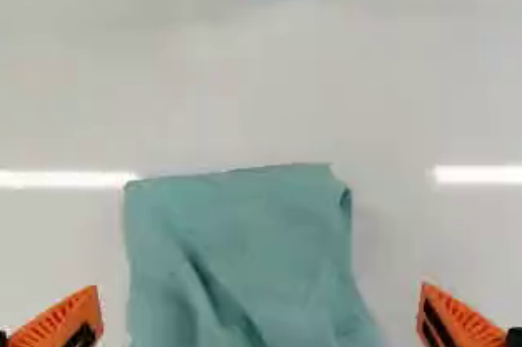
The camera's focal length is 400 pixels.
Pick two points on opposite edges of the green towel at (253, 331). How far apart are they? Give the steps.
True size ≈ 17.0 cm
Edge pixels: (130, 331), (376, 331)
Size in the image = 376 - 130 = 246 px
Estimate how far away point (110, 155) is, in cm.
35.2
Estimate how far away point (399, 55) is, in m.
0.36
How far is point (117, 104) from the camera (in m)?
0.37
